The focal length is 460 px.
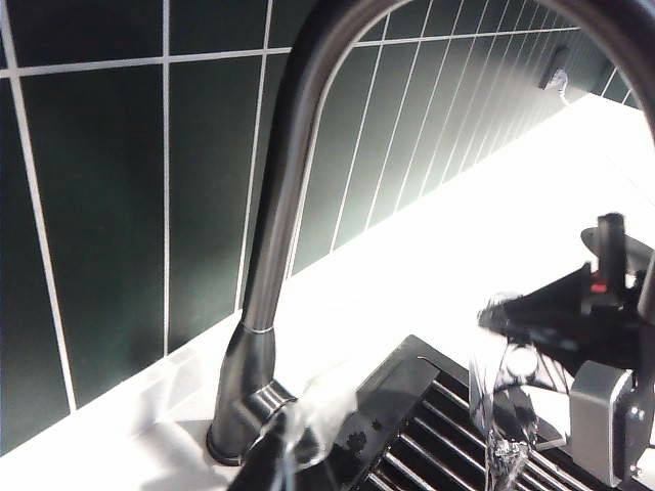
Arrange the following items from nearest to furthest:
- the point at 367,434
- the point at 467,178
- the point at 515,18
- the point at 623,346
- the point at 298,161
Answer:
the point at 298,161, the point at 623,346, the point at 367,434, the point at 515,18, the point at 467,178

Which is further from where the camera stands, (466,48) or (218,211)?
(466,48)

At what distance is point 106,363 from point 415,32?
0.405 meters

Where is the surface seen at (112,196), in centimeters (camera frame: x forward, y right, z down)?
(26.8, -12.9, -2.8)

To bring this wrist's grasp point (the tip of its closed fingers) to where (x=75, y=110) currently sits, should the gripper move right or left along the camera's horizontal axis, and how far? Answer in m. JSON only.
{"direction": "left", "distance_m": 0.118}

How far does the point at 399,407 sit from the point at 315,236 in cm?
19.5

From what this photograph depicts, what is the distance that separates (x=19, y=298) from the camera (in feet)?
0.824

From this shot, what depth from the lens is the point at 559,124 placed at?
136.9 centimetres

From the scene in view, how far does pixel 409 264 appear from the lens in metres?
0.675

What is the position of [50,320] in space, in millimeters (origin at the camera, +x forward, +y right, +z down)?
(275, -168, 44)

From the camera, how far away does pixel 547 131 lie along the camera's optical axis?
4.255 feet

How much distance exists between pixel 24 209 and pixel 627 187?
1254 mm

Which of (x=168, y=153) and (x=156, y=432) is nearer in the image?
(x=168, y=153)

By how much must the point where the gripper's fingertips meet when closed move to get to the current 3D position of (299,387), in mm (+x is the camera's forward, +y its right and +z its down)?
(365, -27, 101)

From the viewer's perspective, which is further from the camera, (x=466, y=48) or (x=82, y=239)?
(x=466, y=48)

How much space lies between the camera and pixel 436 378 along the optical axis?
506 millimetres

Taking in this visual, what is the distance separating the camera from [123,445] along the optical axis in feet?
1.204

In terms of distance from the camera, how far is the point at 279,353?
48.7 centimetres

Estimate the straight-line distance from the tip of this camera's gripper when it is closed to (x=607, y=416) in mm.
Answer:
204

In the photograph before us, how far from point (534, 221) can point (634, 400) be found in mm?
691

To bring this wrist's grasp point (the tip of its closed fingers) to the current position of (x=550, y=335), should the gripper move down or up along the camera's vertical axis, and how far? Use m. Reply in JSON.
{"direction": "down", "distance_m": 0.023}

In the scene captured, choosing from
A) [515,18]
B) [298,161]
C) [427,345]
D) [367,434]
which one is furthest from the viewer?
[515,18]

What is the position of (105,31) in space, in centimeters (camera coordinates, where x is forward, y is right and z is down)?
(22.0, -10.9, -10.2)

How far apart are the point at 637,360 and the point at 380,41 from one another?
32.3cm

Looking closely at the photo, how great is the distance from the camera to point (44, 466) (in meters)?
0.309

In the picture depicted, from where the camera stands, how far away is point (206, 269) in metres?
0.373

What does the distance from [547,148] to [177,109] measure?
118.5 centimetres
